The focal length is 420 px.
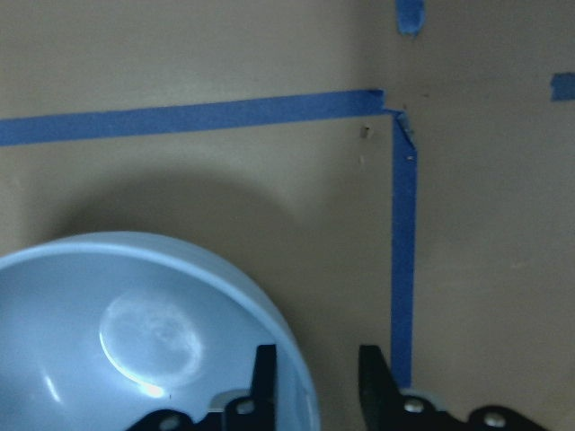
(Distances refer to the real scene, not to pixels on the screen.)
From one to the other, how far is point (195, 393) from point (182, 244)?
0.074 m

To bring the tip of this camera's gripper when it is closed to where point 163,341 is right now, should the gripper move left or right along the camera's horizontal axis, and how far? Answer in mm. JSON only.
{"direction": "left", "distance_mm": 68}

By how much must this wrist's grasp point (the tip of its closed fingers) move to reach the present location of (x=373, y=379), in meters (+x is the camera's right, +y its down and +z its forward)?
(0.014, -0.007, -0.030)

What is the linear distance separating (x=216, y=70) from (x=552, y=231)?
152 mm

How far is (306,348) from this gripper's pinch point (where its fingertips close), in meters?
0.032

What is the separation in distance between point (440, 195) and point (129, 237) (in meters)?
0.125

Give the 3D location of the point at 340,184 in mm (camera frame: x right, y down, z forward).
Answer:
(20, -12, 167)

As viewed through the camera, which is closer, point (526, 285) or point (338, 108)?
point (338, 108)

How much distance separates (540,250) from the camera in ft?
0.584

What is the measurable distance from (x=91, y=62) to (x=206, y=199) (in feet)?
0.214

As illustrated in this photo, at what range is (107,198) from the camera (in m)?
0.169

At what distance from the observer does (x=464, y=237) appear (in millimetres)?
175

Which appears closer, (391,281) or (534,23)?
(534,23)

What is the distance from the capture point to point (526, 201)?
6.73 inches

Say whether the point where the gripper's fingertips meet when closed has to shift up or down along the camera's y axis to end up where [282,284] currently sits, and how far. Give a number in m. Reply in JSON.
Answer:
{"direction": "up", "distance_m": 0.028}

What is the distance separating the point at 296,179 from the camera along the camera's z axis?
6.56 inches

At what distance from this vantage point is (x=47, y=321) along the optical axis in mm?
167

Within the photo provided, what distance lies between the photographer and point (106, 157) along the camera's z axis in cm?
16.3

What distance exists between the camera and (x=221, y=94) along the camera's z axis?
0.512ft

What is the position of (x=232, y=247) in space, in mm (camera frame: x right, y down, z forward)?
(-25, 14, 176)

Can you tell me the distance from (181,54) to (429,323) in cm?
15.4

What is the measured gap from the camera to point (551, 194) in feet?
0.558

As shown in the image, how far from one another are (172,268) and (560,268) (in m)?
0.166

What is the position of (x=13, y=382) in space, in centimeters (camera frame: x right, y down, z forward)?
(-11.2, 6.7, 16.6)

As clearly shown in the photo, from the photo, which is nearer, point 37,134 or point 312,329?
point 37,134
